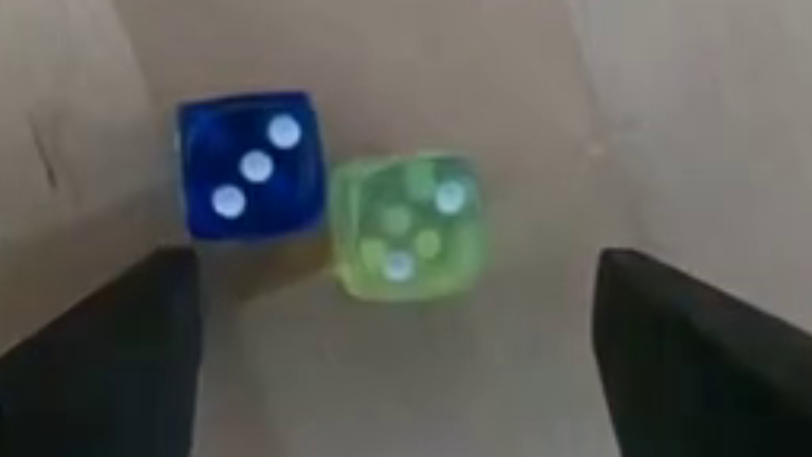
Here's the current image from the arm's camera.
To close the gap between the blue die seen at <248, 150> and the tiny green die seen at <404, 198> by moving only the tiny green die seen at <404, 198>, which way should the arm slide it in the image, left or right?
left
From the camera's angle, does the blue die seen at <248, 150> head right if it's pushed at the tiny green die seen at <404, 198>?
yes
